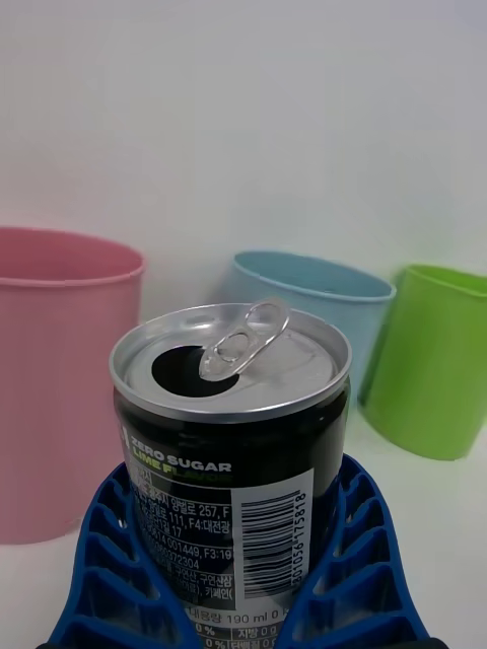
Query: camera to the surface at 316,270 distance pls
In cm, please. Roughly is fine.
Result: 47 centimeters
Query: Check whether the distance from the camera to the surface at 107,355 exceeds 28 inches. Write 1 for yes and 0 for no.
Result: 0
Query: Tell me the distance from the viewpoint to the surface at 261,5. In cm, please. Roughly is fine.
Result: 37 centimeters
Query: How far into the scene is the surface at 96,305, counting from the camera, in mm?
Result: 268 millimeters
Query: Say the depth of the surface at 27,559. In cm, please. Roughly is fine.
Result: 31 centimeters
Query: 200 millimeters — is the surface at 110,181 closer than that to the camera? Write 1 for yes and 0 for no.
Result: 0
